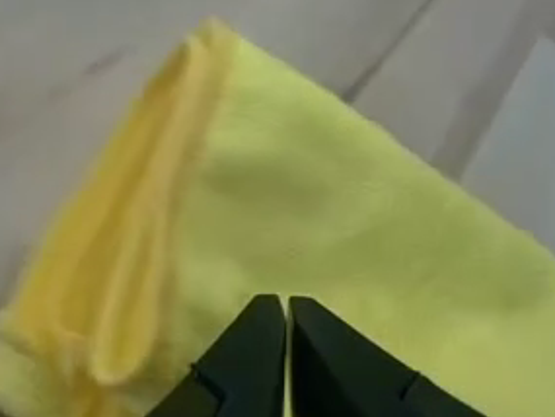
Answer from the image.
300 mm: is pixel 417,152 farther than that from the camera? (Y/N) N.
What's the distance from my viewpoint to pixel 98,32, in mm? 149 mm.
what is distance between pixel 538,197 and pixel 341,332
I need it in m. 0.143 m.
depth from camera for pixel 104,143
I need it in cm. 13.9 cm.
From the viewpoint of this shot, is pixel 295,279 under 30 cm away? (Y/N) Y.
